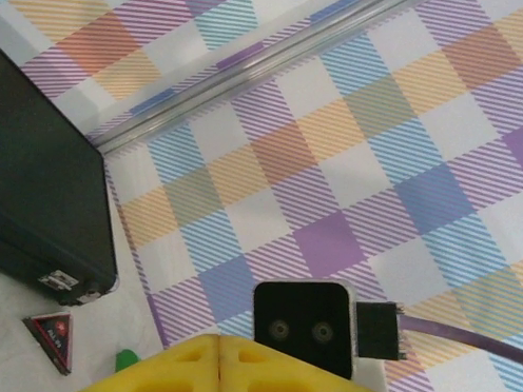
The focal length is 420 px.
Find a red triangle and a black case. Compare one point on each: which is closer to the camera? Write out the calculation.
Red triangle: pixel (51, 328), depth ≈ 39.2 cm
Black case: pixel (6, 175), depth ≈ 32.8 cm
Compare the depths: 32.8 < 39.2
Answer: black case
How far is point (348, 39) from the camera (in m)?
0.73
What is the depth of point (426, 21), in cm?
69.8
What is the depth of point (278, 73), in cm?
74.9
